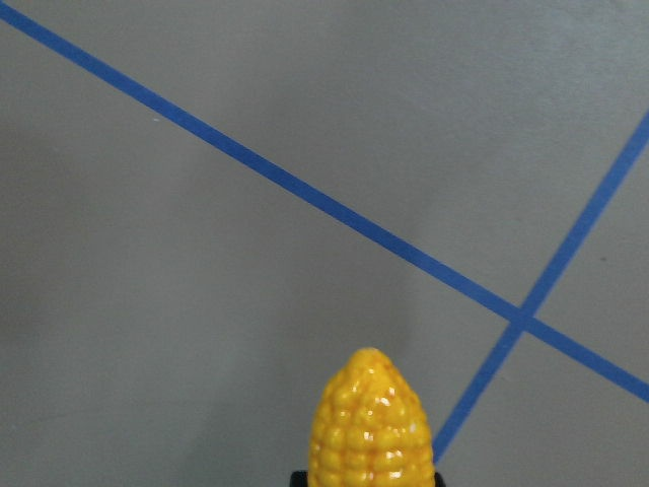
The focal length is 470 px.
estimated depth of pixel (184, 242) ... 309 millimetres
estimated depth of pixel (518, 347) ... 293 millimetres
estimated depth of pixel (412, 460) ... 181 millimetres
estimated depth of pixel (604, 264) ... 282 millimetres
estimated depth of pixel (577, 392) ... 292 millimetres
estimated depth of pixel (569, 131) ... 277 millimetres
